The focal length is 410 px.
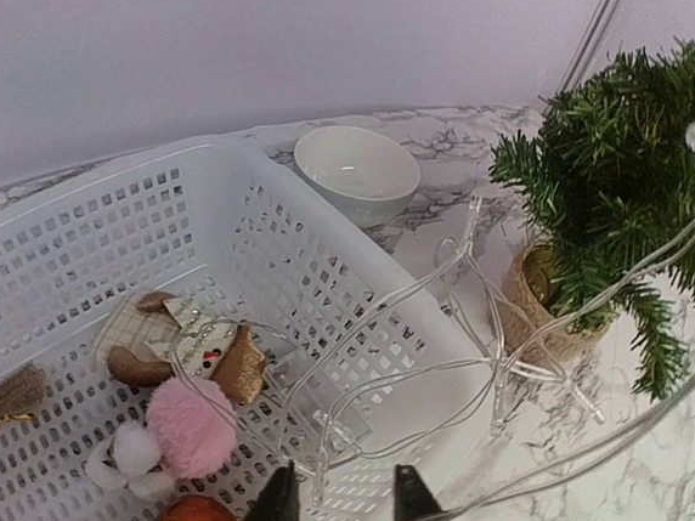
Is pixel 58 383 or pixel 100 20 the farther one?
pixel 100 20

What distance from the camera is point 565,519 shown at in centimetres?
24.1

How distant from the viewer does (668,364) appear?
21.6cm

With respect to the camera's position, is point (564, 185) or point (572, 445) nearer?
point (564, 185)

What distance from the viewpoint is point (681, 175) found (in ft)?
0.556

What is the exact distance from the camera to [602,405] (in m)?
0.318

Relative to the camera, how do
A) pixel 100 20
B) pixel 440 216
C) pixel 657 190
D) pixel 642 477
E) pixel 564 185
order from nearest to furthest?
1. pixel 657 190
2. pixel 564 185
3. pixel 642 477
4. pixel 100 20
5. pixel 440 216

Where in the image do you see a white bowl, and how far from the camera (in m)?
(356, 171), 0.412 m

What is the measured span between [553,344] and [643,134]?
0.592 feet

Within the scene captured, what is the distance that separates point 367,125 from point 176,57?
270 mm

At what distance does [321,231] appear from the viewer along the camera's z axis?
0.251 metres

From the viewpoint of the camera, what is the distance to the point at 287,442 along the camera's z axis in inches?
9.86

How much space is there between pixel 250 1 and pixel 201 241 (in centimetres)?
26.8

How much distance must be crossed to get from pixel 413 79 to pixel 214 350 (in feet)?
1.625

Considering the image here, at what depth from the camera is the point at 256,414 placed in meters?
0.256

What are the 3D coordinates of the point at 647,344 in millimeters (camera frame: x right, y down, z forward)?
(211, 57, 232)

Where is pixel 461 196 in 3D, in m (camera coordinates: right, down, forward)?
(0.138, -0.078, 0.481)

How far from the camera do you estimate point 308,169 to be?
0.377 m
